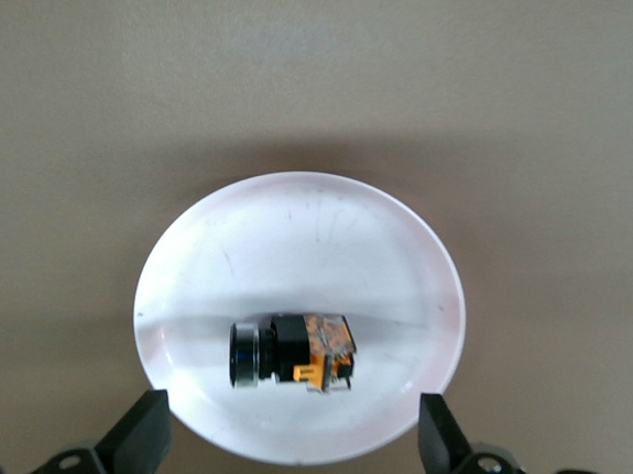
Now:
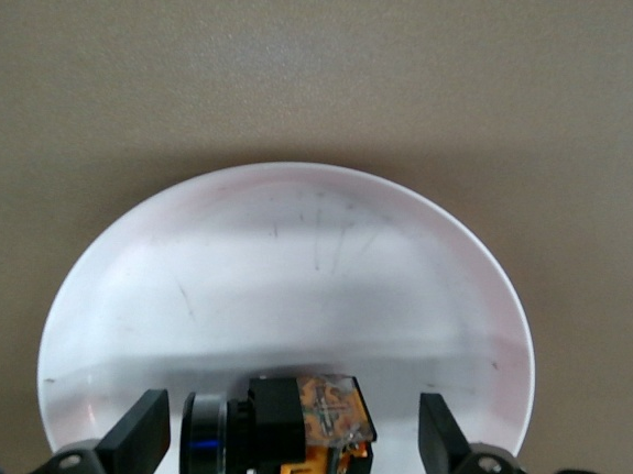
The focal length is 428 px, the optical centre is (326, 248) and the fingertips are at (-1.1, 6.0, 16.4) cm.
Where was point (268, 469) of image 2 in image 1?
[285, 368]
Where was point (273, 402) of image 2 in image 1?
[288, 330]
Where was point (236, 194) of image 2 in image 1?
[263, 190]
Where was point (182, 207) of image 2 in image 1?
[227, 200]
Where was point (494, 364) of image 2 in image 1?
[439, 307]
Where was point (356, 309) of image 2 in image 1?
[344, 268]
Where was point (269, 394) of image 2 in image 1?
[285, 325]
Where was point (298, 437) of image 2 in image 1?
[305, 349]
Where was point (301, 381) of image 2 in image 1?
[306, 317]
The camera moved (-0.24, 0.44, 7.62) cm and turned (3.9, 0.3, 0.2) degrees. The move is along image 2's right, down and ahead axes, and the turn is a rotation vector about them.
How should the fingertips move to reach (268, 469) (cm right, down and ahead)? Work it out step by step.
Same point in image 1: (285, 368)
Lens distortion: small
With the camera's turn undone = (285, 368) rotated by (-3.9, -0.3, -0.2) degrees = (282, 400)
Parallax in y = 400 − 469 = -69 px
Pixels from centre = 400 − 248 = 152 px
Depth = (focal length × move down − pixels from centre × move ahead) ÷ parallax = (428 × 0.44 − 152 × 7.62) ÷ (-69) = (188.32 − 1158.24) ÷ (-69) = -969.92 ÷ (-69) = 14.1 cm
Right of the camera = (x − centre x) × depth ÷ focal length = (268 − 326) × 14.1 ÷ 428 = -1.9 cm
Down from the camera = (y − centre y) × depth ÷ focal length = (469 − 248) × 14.1 ÷ 428 = 7.3 cm
Offset = (right, down, depth) − fingertips = (-1.9, 7.3, 14.1) − (-1.1, 6.0, 16.4) = (-0.8, 1.3, -2.3) cm
Is that point where the fingertips would close? maybe
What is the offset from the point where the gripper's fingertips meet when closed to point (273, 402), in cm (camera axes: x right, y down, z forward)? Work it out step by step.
Same point in image 1: (288, 330)
Lens distortion: small
With the camera's turn undone = (288, 330) rotated by (-3.9, -0.3, -0.2) degrees = (285, 361)
Parallax in y = 361 − 402 = -41 px
Pixels from centre = 361 − 248 = 113 px
Depth = (focal length × move down − pixels from centre × move ahead) ÷ parallax = (428 × 0.44 − 113 × 7.62) ÷ (-41) = (188.32 − 861.06) ÷ (-41) = -672.74 ÷ (-41) = 16.4 cm
Right of the camera = (x − centre x) × depth ÷ focal length = (273 − 326) × 16.4 ÷ 428 = -2.0 cm
Down from the camera = (y − centre y) × depth ÷ focal length = (402 − 248) × 16.4 ÷ 428 = 5.9 cm
Offset = (right, down, depth) − fingertips = (-2.0, 5.9, 16.4) − (-1.1, 6.0, 16.4) = (-0.9, -0.1, 0.0) cm
Is that point where the fingertips would close? yes
